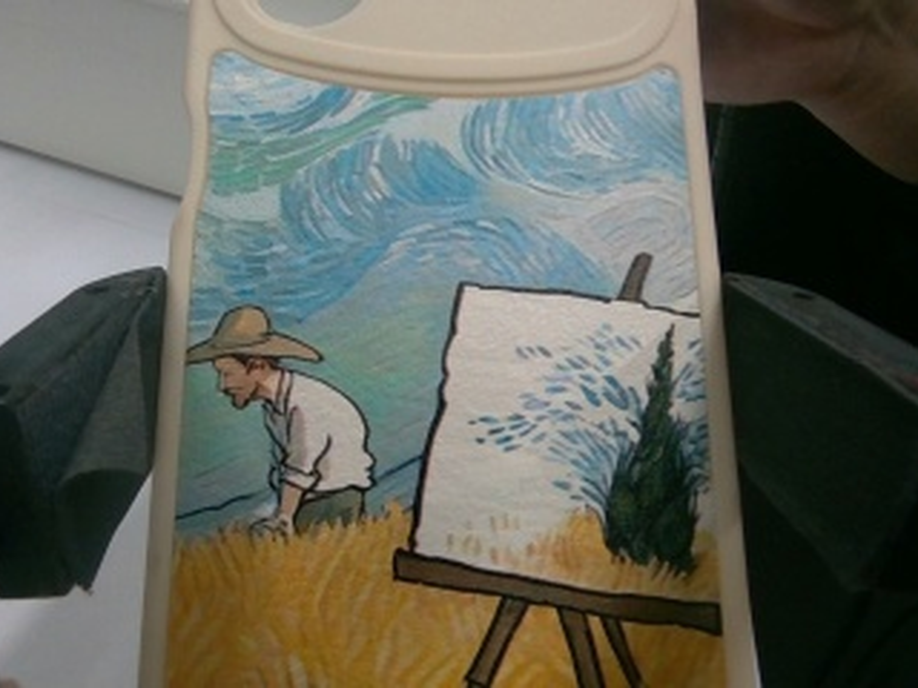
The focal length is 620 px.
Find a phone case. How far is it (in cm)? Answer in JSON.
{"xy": [446, 500], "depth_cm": 7.9}
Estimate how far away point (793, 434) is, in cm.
7.7
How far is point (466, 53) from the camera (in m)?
0.098
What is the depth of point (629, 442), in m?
0.082
